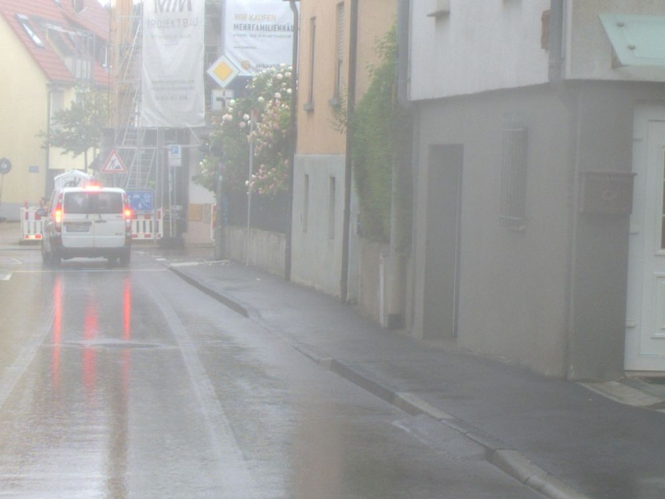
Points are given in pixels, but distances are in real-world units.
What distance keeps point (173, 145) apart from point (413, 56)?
1791 inches

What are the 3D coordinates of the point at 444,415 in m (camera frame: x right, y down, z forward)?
(0.76, 1.13, 16.02)

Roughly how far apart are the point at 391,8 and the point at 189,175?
44.5 m

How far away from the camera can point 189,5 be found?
70699mm

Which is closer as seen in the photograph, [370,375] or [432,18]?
[370,375]

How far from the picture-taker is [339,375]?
20137mm

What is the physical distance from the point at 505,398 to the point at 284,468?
37859 millimetres

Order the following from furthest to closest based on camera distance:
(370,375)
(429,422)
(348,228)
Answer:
(348,228), (370,375), (429,422)

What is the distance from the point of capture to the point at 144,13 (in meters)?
78.5

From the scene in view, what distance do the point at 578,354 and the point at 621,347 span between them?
0.51m

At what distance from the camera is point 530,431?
14.6 m

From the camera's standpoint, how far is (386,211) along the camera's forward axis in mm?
29327

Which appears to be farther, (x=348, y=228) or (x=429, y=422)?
(x=348, y=228)

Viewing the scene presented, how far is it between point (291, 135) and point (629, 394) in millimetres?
25108

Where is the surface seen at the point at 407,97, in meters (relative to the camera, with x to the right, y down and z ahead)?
(0.86, -1.73, 26.89)

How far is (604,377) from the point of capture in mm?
18133

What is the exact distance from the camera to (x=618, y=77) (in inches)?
708

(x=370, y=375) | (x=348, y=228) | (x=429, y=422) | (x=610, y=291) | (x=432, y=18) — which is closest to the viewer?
(x=429, y=422)

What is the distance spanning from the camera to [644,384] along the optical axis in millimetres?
17818

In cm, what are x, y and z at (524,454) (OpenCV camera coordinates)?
(111, 118, 1361)

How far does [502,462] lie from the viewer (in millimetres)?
13744

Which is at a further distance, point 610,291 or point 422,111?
point 422,111

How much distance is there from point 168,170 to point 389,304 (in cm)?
4183
